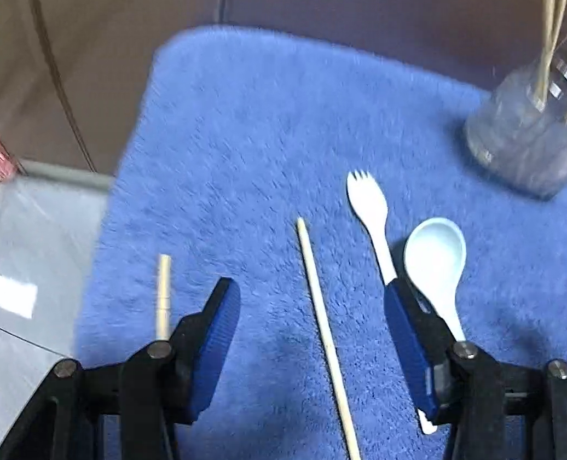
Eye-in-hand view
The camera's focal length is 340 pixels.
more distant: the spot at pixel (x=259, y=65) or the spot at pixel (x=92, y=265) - The spot at pixel (x=259, y=65).
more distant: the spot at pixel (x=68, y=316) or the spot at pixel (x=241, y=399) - The spot at pixel (x=68, y=316).
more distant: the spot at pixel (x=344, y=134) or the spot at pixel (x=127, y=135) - The spot at pixel (x=127, y=135).
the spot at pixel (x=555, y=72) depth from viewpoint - 18 centimetres.
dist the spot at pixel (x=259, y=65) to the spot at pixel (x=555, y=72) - 26 centimetres.
